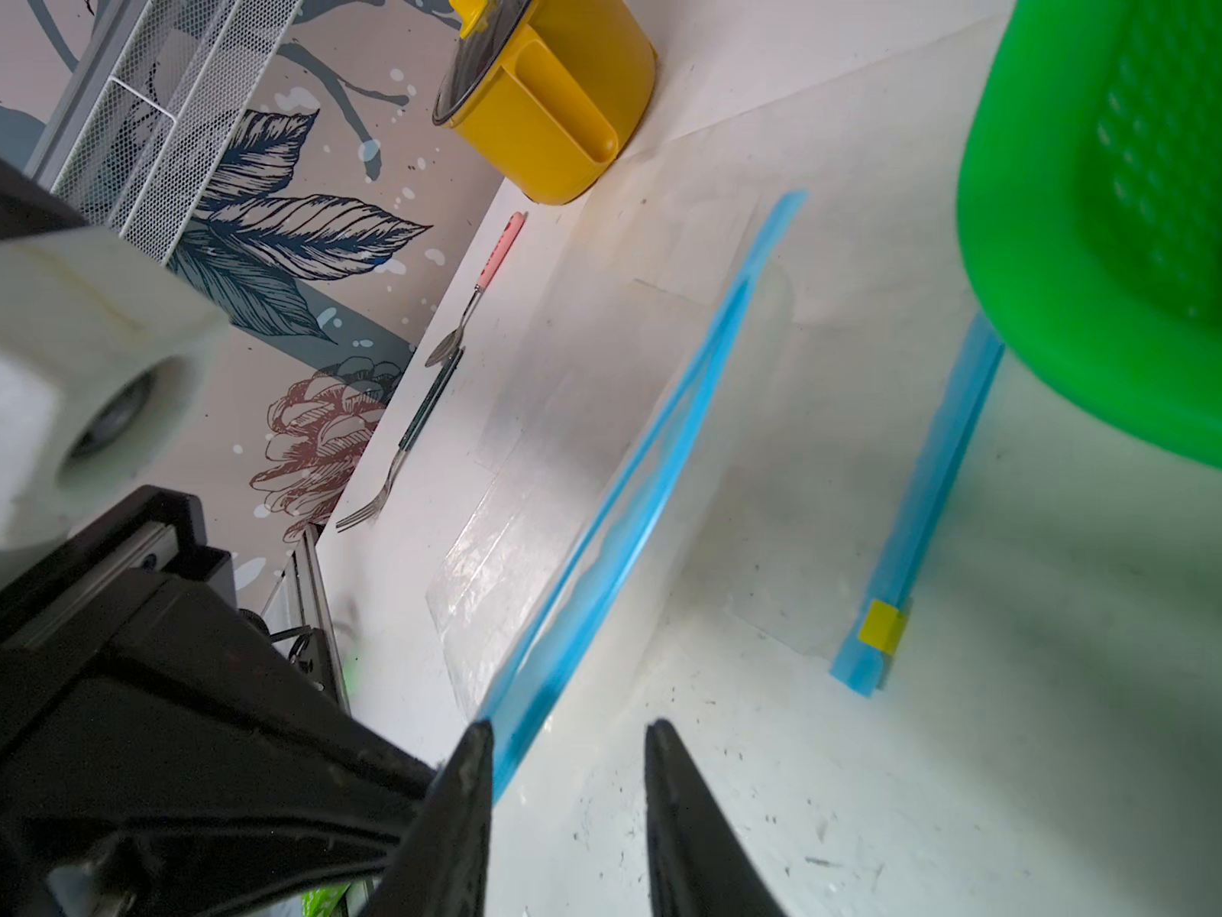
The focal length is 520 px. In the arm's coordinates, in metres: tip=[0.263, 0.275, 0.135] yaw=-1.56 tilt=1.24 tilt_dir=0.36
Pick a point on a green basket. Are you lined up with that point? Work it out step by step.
Green basket: at (1113, 141)
Spot straight below the gripper: (841, 796)
Error right in the image: about 0.119 m
Error up in the image: about 0.099 m
Image right, in the arm's axes = (cos(yaw), sin(yaw)) = (cos(-1.56), sin(-1.56)) = (0.011, -1.000)
Image up, in the arm's axes = (-sin(yaw), cos(yaw)) = (1.000, 0.011)
Move = error right * image right + error up * image up = 0.119 * (0.011, -1.000) + 0.099 * (1.000, 0.011) = (0.100, -0.118) m
Goal = tip + move = (0.263, 0.275) + (0.100, -0.118) = (0.363, 0.157) m
Distance to move = sqrt(0.100^2 + (-0.118)^2) = 0.155 m
Lined up (within 0.02 m)? 0.155 >= 0.02, so no
